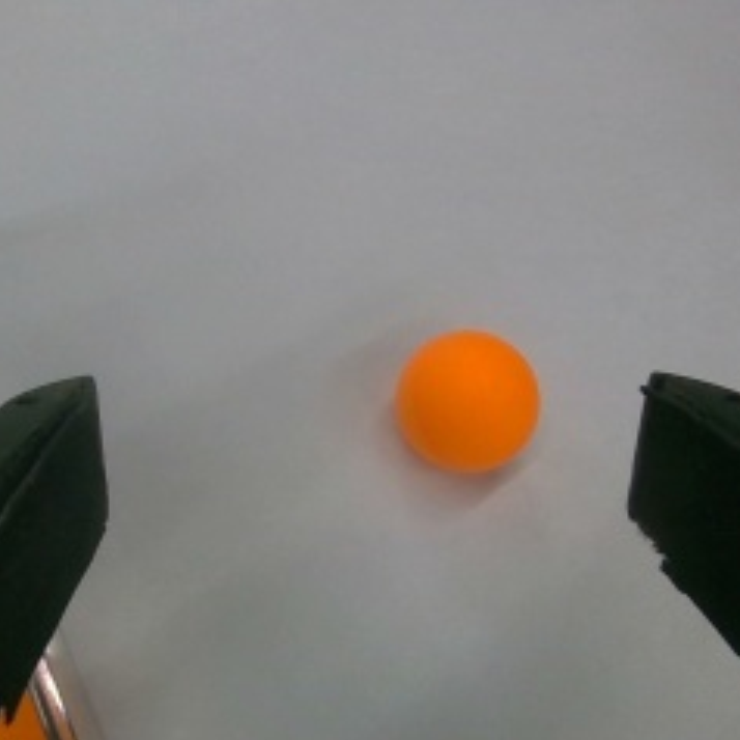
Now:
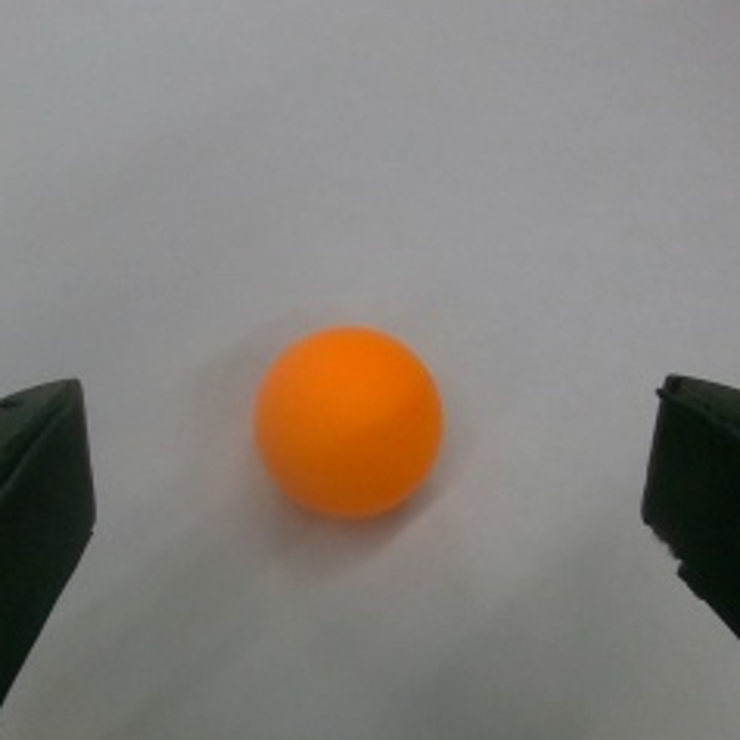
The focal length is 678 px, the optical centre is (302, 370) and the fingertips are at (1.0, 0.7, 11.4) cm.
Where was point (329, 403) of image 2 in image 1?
[458, 386]
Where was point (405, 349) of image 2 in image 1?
[513, 350]
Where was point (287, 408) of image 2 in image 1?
[419, 391]
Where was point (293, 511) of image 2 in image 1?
[418, 471]
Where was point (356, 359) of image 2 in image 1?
[474, 355]
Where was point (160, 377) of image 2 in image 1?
[309, 364]
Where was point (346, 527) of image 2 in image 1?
[457, 485]
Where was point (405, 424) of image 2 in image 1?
[509, 407]
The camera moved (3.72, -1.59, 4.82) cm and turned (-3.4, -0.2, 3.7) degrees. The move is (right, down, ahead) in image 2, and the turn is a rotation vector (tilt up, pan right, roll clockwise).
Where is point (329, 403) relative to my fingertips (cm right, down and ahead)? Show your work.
Same point in image 1: (458, 386)
Lens distortion: small
Without the rotation = (458, 386) rotated by (3.4, 0.2, -3.7) degrees = (460, 336)
Shift in x = 460 - 329 = 131 px
Pixels from centre = 460 - 302 = 158 px
Depth = (focal length · move right - pixels from centre · move ahead) / shift = (678 · 3.72 - 158 · 4.82) / 131 = (2522.16 - 761.56) / 131 = 1760.6 / 131 = 13.4 cm
Right of the camera = (x - centre x) · depth / focal length = (329 - 302) · 13.4 / 678 = 0.5 cm
Down from the camera = (y - centre y) · depth / focal length = (403 - 370) · 13.4 / 678 = 0.7 cm
Offset = (right, down, depth) - fingertips = (0.5, 0.7, 13.4) - (1.0, 0.7, 11.4) = (-0.5, 0.0, 2.0) cm
Between the fingers? no
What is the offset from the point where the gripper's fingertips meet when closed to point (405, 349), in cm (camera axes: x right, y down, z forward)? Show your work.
Same point in image 1: (513, 350)
Lens distortion: small
Without the rotation = (513, 350) rotated by (3.4, 0.2, -3.7) degrees = (513, 296)
Shift in x = 513 - 405 = 108 px
Pixels from centre = 513 - 302 = 211 px
Depth = (focal length · move right - pixels from centre · move ahead) / shift = (678 · 3.72 - 211 · 4.82) / 108 = (2522.16 - 1017.02) / 108 = 1505.14 / 108 = 13.9 cm
Right of the camera = (x - centre x) · depth / focal length = (405 - 302) · 13.9 / 678 = 2.1 cm
Down from the camera = (y - centre y) · depth / focal length = (349 - 370) · 13.9 / 678 = -0.4 cm
Offset = (right, down, depth) - fingertips = (2.1, -0.4, 13.9) - (1.0, 0.7, 11.4) = (1.1, -1.1, 2.5) cm
Between the fingers? no
